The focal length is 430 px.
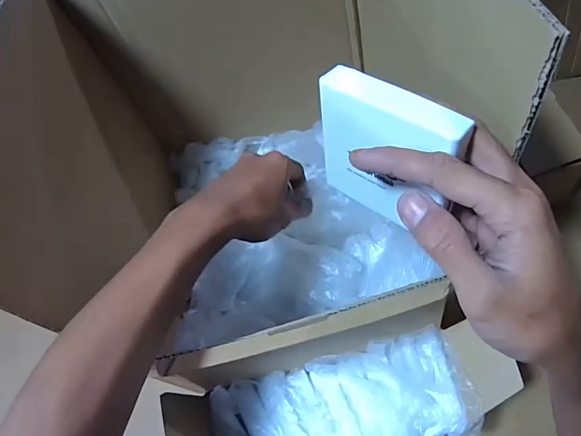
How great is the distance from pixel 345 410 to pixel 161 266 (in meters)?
0.19

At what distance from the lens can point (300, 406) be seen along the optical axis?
12.93 inches

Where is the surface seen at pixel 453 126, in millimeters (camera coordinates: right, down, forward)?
(79, -46, 194)

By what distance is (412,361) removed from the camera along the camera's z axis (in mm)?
325

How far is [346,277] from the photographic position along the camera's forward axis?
42.6 centimetres

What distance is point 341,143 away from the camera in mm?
246

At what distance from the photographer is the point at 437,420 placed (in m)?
0.30

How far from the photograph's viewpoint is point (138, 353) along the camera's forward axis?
0.739ft

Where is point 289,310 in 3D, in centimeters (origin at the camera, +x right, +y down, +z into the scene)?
(-0.2, 10.0, 45.2)

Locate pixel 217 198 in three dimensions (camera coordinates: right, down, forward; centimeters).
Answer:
(-5.2, -1.4, 30.5)

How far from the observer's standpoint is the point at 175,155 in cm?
53.8

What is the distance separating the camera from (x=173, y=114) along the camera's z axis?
1.591 ft

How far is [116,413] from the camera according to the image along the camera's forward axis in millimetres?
207
